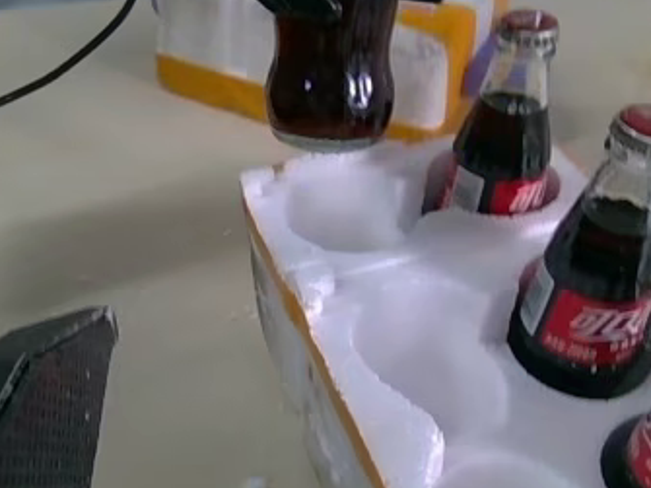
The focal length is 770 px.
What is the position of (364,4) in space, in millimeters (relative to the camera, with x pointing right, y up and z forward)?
(16, 100, 330)

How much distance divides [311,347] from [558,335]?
0.103m

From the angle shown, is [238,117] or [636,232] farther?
[238,117]

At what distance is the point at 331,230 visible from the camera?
0.398 meters

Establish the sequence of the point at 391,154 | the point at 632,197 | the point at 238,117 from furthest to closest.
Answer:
the point at 238,117 > the point at 391,154 > the point at 632,197

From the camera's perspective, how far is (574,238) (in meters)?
0.309

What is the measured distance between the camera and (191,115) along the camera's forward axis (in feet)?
2.074

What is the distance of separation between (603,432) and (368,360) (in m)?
0.101

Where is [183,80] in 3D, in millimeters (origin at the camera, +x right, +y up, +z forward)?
(-119, 137, 645)

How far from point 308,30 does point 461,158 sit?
10.3cm

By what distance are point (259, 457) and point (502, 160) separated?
0.188 meters

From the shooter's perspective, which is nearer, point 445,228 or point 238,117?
point 445,228

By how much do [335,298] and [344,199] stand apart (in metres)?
0.080

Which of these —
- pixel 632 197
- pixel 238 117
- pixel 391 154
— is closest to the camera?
pixel 632 197

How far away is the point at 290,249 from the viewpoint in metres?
0.361

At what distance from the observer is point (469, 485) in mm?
294

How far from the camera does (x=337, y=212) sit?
1.314ft

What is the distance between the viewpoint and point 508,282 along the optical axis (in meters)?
0.349

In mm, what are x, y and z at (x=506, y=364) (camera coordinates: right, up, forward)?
(80, -54, 344)

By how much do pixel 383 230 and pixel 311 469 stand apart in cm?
12.8

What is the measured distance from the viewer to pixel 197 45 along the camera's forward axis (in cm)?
61.6

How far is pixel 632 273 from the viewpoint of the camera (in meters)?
0.308
